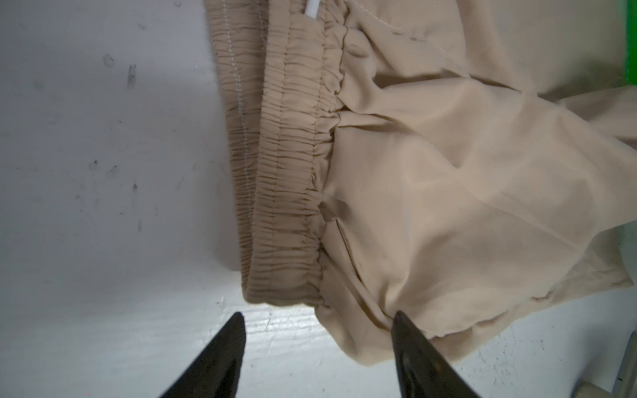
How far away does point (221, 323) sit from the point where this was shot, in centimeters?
13.0 cm, roughly.
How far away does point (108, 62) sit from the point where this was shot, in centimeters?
10.9 cm, roughly.
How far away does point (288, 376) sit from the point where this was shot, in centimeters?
14.6 cm, roughly.
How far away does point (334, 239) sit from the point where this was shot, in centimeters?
12.6 cm, roughly.
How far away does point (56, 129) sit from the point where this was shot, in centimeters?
10.3 cm, roughly.
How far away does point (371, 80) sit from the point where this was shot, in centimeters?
13.1 cm, roughly.
